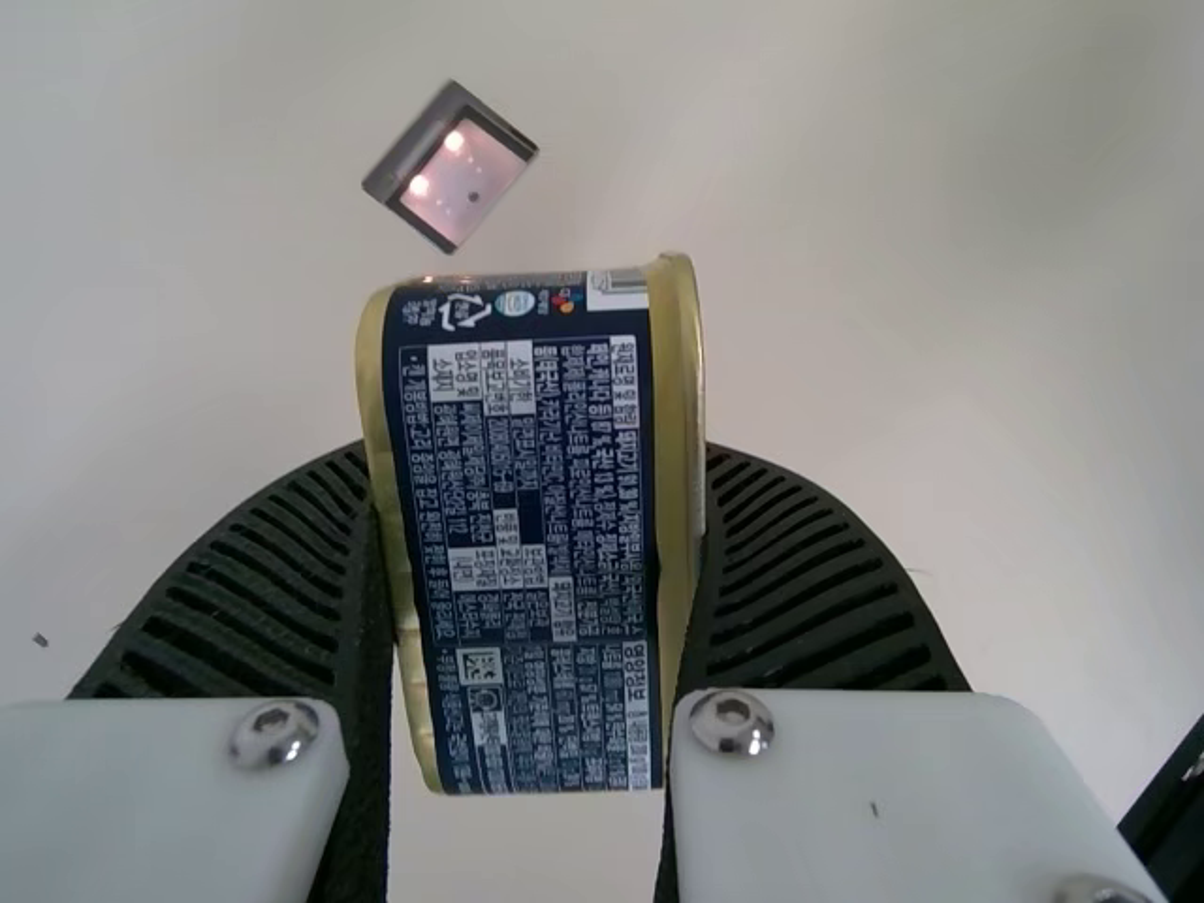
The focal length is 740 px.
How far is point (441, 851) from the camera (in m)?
0.292
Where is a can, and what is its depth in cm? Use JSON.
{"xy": [529, 399], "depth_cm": 10.5}
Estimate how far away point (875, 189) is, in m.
0.312
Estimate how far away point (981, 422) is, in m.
0.304
